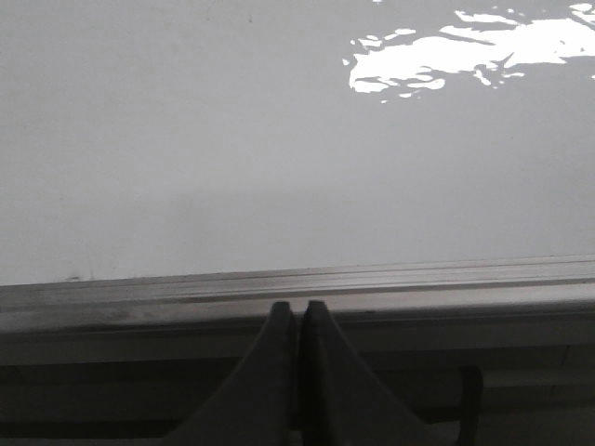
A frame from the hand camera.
So how far away from us is the spot at pixel <66, 221> in this picture, in cm? 22.1 centimetres
Say the depth of the spot at pixel <309, 172>. In cm, please. 22.7 centimetres
I'd like the distance from the camera to the spot at pixel <445, 216>. In cm, please. 22.7 centimetres
How much distance separates the camera from the spot at pixel <260, 385>, in cm? 7.5 centimetres
Which of the spot at pixel <204, 262> or the spot at pixel <427, 306> is the shorter distance from the camera? the spot at pixel <427, 306>
How far does the camera sit from the spot at pixel <35, 32>, in cm? 22.4 centimetres
